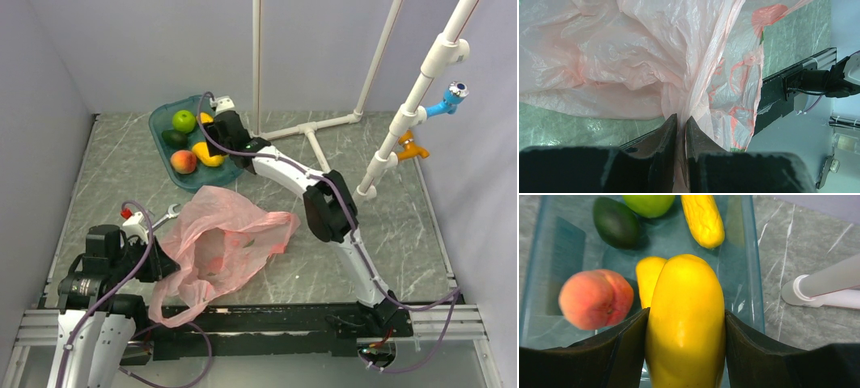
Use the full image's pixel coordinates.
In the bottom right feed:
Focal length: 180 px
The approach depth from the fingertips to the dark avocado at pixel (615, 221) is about 14.1 centimeters.
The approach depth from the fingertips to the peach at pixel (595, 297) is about 3.5 centimeters.
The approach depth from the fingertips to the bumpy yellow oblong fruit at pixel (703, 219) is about 14.2 centimeters.
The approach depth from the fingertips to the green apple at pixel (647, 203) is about 16.6 centimeters.
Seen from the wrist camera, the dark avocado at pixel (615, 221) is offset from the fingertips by 9.9 centimeters left.
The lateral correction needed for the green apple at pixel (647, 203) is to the left.
